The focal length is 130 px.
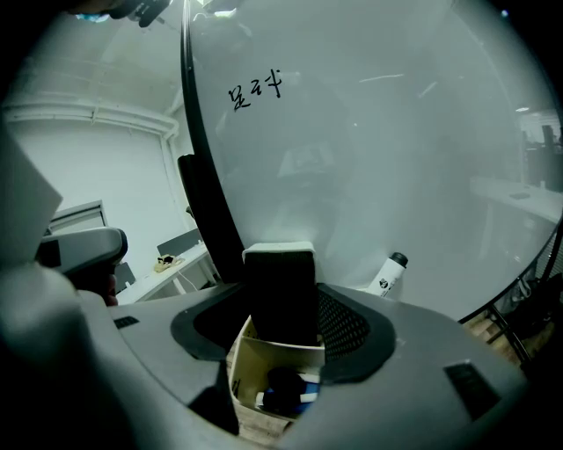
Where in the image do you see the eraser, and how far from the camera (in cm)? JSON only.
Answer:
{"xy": [280, 294], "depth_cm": 8.6}

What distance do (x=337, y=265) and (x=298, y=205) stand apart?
0.060m

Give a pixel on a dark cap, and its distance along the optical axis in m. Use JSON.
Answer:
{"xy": [399, 259], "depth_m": 0.081}

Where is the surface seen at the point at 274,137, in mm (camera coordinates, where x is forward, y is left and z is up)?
(89, 5, 63)

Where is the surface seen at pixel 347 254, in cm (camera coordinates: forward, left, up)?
(9.9, -5.3, -2.6)

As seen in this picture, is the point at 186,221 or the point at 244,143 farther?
the point at 186,221

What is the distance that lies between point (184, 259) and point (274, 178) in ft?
5.757

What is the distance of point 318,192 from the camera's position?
0.092 meters

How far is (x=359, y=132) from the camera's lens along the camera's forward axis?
0.072m

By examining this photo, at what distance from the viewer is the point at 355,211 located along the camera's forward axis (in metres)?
0.088

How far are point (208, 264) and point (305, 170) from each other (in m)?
2.695

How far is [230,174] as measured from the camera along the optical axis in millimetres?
107

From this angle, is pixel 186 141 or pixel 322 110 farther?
pixel 186 141

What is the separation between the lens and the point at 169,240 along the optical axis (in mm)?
1608

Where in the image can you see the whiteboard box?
[274, 356]

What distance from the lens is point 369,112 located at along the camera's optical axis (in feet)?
0.214

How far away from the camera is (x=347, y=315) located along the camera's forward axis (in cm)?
5.5

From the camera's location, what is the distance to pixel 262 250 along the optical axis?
0.093 m

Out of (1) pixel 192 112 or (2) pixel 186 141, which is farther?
(2) pixel 186 141

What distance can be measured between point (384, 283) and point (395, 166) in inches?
3.41
